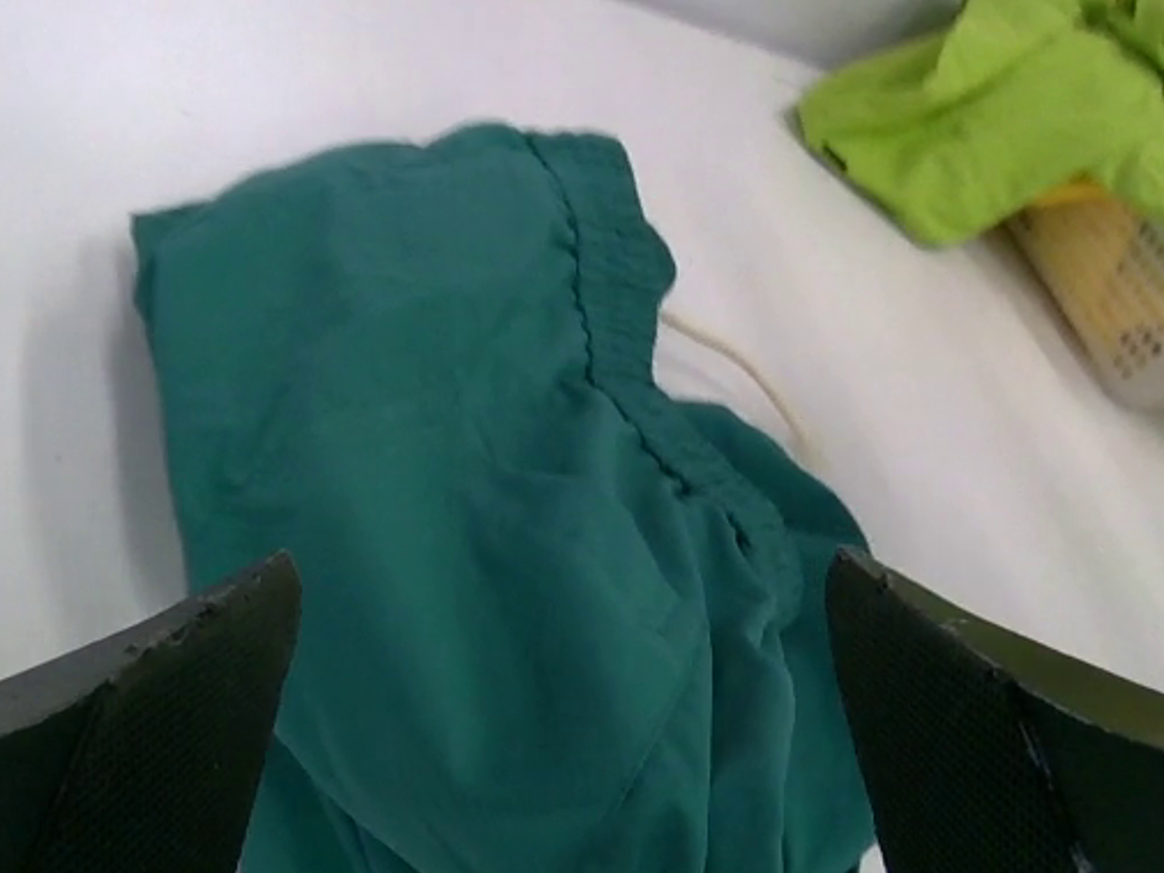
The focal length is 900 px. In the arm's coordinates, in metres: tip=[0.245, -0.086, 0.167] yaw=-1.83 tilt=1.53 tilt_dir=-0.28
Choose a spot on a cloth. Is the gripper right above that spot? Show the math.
Cloth: at (515, 595)
Going straight down, the gripper lands at: (418, 707)
Offset right in the picture: about 0.018 m
Offset up in the picture: about 0.026 m
Picture right, in the arm's axes = (cos(yaw), sin(yaw)) = (cos(-1.83), sin(-1.83)) = (-0.256, -0.967)
Picture up, in the arm's axes = (-sin(yaw), cos(yaw)) = (0.967, -0.256)
Move = offset right * picture right + offset up * picture up = 0.018 * (-0.256, -0.967) + 0.026 * (0.967, -0.256) = (0.021, -0.024) m
Goal = tip + move = (0.245, -0.086) + (0.021, -0.024) = (0.266, -0.110) m
Distance to move = sqrt(0.021^2 + (-0.024)^2) = 0.032 m
Lined up (within 0.02 m)? 0.032 >= 0.02, so no
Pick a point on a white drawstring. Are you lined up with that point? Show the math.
White drawstring: at (743, 365)
Going straight down, the gripper lands at: (418, 707)
Offset right in the picture: about 0.187 m
Offset up in the picture: about 0.252 m
Picture right, in the arm's axes = (cos(yaw), sin(yaw)) = (cos(-1.83), sin(-1.83)) = (-0.256, -0.967)
Picture up, in the arm's axes = (-sin(yaw), cos(yaw)) = (0.967, -0.256)
Move = offset right * picture right + offset up * picture up = 0.187 * (-0.256, -0.967) + 0.252 * (0.967, -0.256) = (0.196, -0.245) m
Goal = tip + move = (0.245, -0.086) + (0.196, -0.245) = (0.441, -0.331) m
Distance to move = sqrt(0.196^2 + (-0.245)^2) = 0.314 m
Lined up (within 0.02 m)? 0.314 >= 0.02, so no
